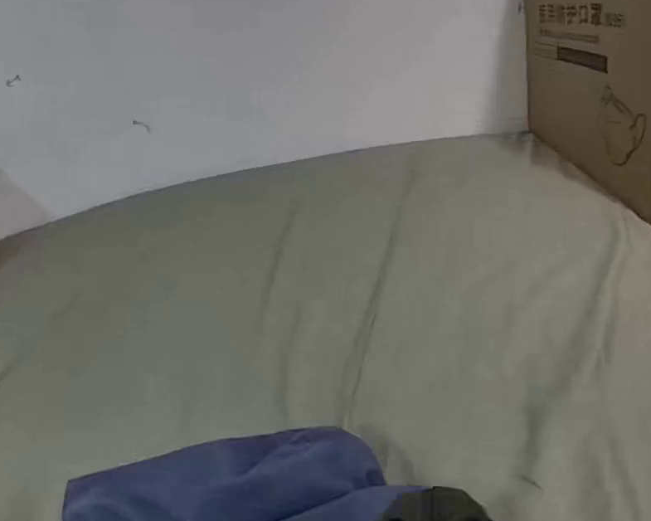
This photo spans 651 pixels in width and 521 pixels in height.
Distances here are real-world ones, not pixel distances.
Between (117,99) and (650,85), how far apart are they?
43.50 inches

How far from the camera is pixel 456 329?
43.9 cm

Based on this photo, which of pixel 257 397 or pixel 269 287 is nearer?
pixel 257 397

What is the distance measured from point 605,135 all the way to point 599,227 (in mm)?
215

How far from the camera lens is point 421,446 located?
32.8 centimetres

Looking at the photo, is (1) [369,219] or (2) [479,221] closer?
(2) [479,221]

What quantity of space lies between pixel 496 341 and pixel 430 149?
0.676 metres

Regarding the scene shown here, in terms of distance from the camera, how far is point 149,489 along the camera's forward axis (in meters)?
0.307

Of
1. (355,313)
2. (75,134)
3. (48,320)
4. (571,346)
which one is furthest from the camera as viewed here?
(75,134)

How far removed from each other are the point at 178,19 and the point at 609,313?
1037 millimetres

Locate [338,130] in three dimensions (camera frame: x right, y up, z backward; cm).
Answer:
(2.4, 30.4, -108.6)

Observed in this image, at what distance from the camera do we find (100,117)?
1.081 metres

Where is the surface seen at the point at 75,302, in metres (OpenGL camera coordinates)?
(-0.394, -0.056, -0.682)

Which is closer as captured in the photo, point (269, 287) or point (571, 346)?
point (571, 346)

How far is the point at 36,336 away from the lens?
618 millimetres

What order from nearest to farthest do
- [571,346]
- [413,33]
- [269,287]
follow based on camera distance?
1. [571,346]
2. [269,287]
3. [413,33]

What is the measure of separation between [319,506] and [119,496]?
159mm

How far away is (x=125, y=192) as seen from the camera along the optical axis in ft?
3.837

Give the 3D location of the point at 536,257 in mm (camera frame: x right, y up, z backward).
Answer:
(252, 6, -527)

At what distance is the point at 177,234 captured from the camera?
32.49 inches

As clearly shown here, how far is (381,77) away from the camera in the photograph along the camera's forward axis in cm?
102.5

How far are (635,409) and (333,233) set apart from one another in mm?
479

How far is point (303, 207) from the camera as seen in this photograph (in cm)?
81.0
